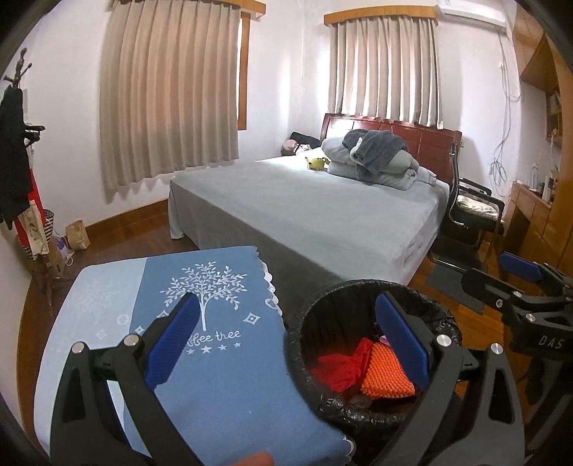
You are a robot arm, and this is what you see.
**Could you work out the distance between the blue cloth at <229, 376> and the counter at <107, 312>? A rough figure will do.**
Taking depth into account, the blue cloth at <229, 376> and the counter at <107, 312> are 33 cm apart.

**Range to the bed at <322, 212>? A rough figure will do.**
From the lens, the bed at <322, 212> is about 98 cm away.

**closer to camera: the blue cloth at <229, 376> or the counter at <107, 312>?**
Looking at the blue cloth at <229, 376> and the counter at <107, 312>, the camera sits closer to the blue cloth.

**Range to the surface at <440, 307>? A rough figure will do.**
From where the picture was taken, the surface at <440, 307> is about 37 cm away.

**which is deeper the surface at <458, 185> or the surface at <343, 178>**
Of the surface at <458, 185> and the surface at <343, 178>, the more remote from the camera is the surface at <343, 178>.

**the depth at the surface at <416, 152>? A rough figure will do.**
The photo places the surface at <416, 152> at a depth of 198 cm.

